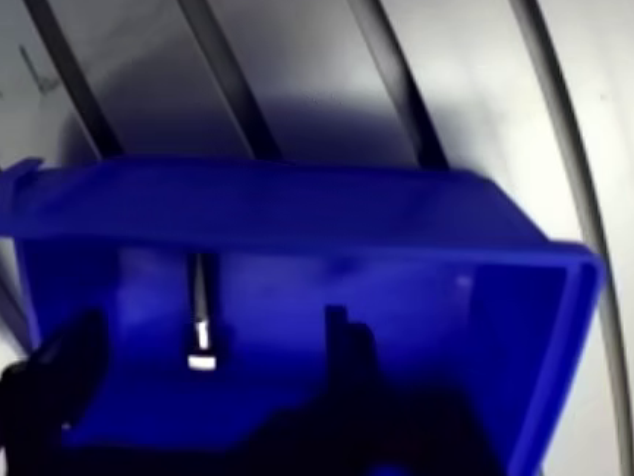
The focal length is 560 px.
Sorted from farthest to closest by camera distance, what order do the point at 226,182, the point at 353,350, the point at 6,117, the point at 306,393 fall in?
the point at 306,393, the point at 6,117, the point at 226,182, the point at 353,350

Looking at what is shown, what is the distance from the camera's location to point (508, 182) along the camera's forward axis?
0.188 meters

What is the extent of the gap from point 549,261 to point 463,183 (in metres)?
0.056

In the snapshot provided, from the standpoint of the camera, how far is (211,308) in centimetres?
19.7

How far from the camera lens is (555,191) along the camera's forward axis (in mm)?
188

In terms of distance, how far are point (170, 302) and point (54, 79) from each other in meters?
0.093

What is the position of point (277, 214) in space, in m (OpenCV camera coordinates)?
(-0.009, -0.006, 0.134)

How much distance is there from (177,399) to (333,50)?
0.450 ft

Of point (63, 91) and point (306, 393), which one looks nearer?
point (63, 91)

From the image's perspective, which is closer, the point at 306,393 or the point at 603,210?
the point at 603,210

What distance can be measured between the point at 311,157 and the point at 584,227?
4.27 inches

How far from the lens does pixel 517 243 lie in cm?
12.5

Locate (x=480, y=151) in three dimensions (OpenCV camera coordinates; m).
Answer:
(0.056, -0.030, 0.184)

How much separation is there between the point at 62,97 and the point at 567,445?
25.9 centimetres

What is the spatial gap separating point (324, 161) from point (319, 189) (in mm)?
34

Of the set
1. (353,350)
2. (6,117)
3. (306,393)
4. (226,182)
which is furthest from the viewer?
(306,393)

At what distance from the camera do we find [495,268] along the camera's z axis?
0.178m

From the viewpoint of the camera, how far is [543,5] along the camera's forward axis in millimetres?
165

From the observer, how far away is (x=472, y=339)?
0.193m

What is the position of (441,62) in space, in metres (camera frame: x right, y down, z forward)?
(0.040, -0.057, 0.173)

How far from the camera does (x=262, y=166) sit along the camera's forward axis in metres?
0.176

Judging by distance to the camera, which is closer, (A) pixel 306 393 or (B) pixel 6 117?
(B) pixel 6 117

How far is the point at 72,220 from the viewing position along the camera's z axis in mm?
122
